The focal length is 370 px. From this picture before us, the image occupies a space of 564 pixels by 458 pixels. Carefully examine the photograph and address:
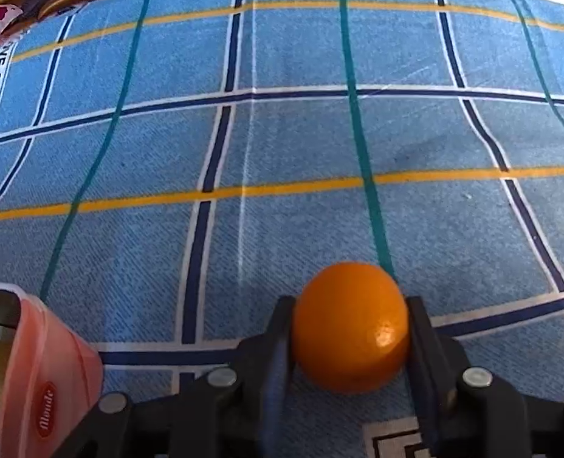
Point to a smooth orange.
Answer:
(350, 325)

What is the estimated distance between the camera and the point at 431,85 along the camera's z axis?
0.22 meters

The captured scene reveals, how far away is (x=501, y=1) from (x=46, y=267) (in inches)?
14.57

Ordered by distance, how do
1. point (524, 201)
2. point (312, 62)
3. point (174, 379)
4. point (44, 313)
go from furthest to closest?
1. point (312, 62)
2. point (524, 201)
3. point (174, 379)
4. point (44, 313)

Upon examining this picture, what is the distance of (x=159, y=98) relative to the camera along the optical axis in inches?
8.83

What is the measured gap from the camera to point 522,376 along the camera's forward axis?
0.11 meters

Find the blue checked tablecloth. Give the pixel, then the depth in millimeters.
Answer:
(300,139), 199 millimeters

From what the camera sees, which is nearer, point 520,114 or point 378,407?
point 378,407

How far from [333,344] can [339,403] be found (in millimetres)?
34

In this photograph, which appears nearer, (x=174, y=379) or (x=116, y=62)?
(x=174, y=379)

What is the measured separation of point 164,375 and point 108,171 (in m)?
0.12

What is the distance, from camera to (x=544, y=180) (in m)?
0.17

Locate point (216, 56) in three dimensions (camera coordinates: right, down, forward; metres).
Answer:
(-0.048, -0.114, 0.230)

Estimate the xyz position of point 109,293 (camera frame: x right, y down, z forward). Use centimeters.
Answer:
(-7.4, 2.7, 14.5)

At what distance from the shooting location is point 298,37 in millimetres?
230

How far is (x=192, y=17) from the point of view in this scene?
23.7 cm

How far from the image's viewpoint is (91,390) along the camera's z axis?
0.11 m

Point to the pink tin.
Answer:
(27, 382)

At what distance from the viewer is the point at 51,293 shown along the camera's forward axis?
0.485 feet

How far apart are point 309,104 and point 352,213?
0.286 feet
